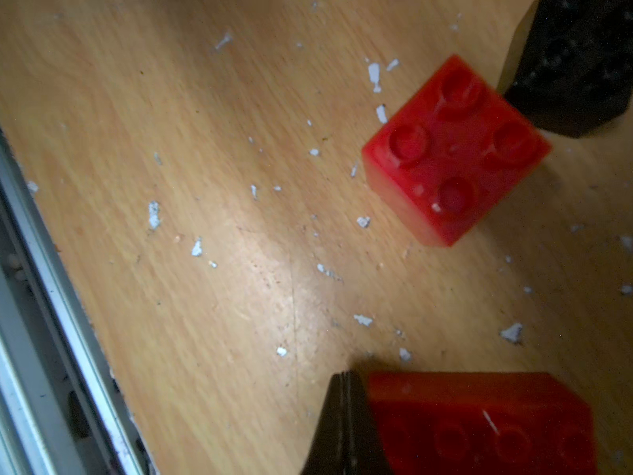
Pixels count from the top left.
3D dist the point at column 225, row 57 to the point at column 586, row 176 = 0.148 meters
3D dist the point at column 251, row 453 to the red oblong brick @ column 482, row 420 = 0.090 meters
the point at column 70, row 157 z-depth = 0.137 meters
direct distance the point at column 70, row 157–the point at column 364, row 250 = 0.146 meters
